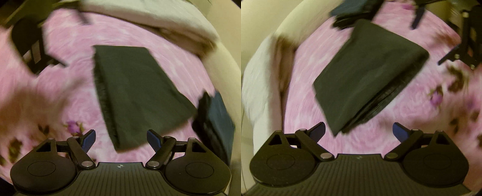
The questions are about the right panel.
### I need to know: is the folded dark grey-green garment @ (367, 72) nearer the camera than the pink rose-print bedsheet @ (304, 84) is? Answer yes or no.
Yes.

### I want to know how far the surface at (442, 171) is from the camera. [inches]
1.6 in.

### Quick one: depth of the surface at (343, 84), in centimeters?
28.0 cm.

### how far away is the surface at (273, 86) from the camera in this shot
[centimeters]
50.3 cm.

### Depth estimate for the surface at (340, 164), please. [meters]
0.056 m.

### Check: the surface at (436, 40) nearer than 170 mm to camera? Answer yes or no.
No.

